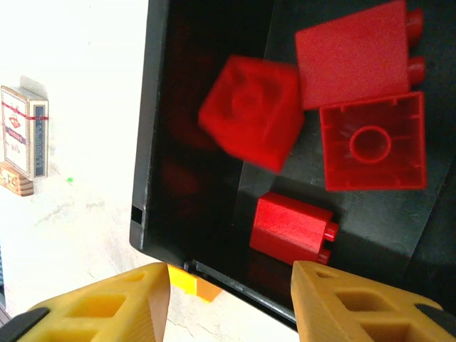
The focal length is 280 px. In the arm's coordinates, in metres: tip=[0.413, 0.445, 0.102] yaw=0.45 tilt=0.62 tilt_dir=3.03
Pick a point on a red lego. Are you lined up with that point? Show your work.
Red lego: pixel (290, 231)
Spot straight below the gripper: (291, 223)
Offset right in the picture ≈ -0.001 m
Offset up in the picture ≈ -0.004 m
Picture right, in the arm's axes = (cos(yaw), sin(yaw)) = (cos(0.45), sin(0.45)) = (0.900, 0.435)
Picture up, in the arm's axes = (-sin(yaw), cos(yaw)) = (-0.435, 0.900)
Move = offset right × picture right + offset up × picture up = -0.001 × (0.900, 0.435) + (-0.004) × (-0.435, 0.900) = (0.001, -0.004) m
New position = tip + move = (0.413, 0.445) + (0.001, -0.004) = (0.414, 0.441) m
Distance to move = √(0.001² + (-0.004)²) = 0.004 m
Lined up (within 0.02 m)? 0.004 < 0.02, so yes
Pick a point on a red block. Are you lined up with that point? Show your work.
Red block: pixel (251, 112)
Spot straight below the gripper: (291, 223)
Offset right in the picture ≈ -0.012 m
Offset up in the picture ≈ 0.057 m
Picture right, in the arm's axes = (cos(yaw), sin(yaw)) = (cos(0.45), sin(0.45)) = (0.900, 0.435)
Picture up, in the arm's axes = (-sin(yaw), cos(yaw)) = (-0.435, 0.900)
Move = offset right × picture right + offset up × picture up = -0.012 × (0.900, 0.435) + 0.057 × (-0.435, 0.900) = (-0.036, 0.046) m
New position = tip + move = (0.413, 0.445) + (-0.036, 0.046) = (0.377, 0.491) m
Distance to move = √((-0.036)² + 0.046²) = 0.058 m
Lined up (within 0.02 m)? 0.058 ≥ 0.02, so no
